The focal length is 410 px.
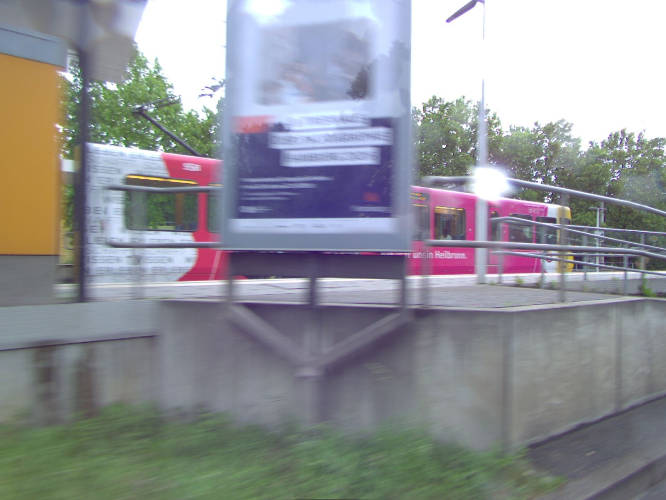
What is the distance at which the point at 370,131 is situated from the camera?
2741 mm

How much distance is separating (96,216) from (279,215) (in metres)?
1.52

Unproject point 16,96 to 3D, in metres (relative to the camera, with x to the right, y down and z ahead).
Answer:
(-2.24, -1.04, 2.89)

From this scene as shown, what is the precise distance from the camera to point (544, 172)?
43.0m

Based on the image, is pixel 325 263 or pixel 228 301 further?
pixel 228 301

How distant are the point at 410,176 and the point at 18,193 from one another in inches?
108

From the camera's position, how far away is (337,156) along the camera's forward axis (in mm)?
2793

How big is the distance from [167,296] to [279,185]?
1.30 meters

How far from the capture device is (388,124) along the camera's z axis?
2.69 meters

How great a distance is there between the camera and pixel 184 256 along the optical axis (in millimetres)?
9067

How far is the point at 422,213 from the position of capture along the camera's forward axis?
2.69 meters

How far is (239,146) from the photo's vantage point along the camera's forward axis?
2.89 metres

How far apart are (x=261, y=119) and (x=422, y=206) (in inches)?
50.1

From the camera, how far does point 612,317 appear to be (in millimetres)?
3550

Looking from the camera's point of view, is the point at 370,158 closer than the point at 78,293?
Yes

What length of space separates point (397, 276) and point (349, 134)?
3.17 ft

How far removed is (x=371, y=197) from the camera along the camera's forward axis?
2.75 metres

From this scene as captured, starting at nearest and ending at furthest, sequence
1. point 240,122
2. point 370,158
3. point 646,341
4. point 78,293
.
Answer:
point 370,158
point 240,122
point 78,293
point 646,341

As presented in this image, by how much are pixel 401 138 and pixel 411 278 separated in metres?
0.92

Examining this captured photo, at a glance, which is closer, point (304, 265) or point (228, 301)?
point (304, 265)

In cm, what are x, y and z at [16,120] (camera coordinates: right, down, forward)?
(-225, -88, 291)

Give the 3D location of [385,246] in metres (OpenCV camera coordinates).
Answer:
(0.35, -0.02, 2.69)

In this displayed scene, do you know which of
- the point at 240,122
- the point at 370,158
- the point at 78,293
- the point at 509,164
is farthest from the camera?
the point at 509,164
